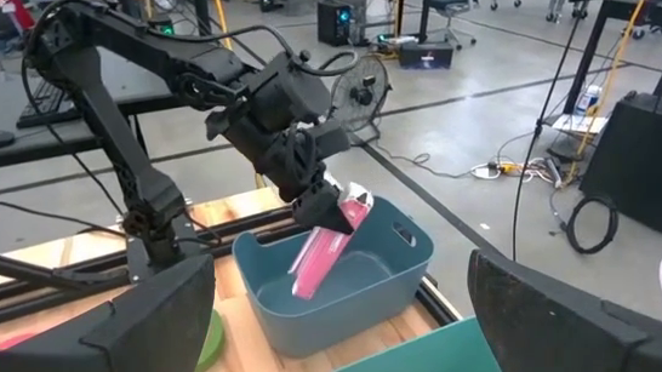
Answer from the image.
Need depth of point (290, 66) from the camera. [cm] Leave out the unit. 41
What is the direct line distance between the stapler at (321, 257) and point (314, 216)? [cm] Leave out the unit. 11
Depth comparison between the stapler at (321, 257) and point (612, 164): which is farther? point (612, 164)
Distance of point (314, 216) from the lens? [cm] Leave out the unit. 43
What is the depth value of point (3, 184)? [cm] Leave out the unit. 237
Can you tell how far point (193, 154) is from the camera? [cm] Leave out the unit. 277
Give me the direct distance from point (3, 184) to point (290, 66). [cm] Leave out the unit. 285
